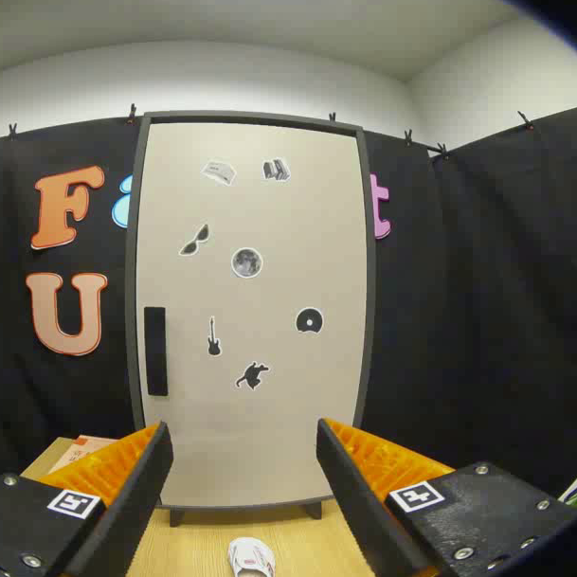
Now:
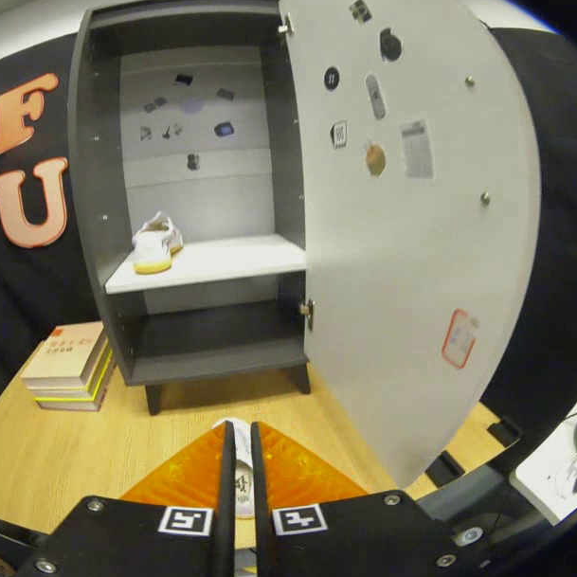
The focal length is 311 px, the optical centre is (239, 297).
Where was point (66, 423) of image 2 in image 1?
hidden
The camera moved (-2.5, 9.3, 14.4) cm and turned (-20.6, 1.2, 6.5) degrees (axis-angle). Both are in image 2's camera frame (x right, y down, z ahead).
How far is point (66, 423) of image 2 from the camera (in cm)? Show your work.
Same point in image 1: hidden, so can't triangulate
Depth by eye ≈ 52.3 cm
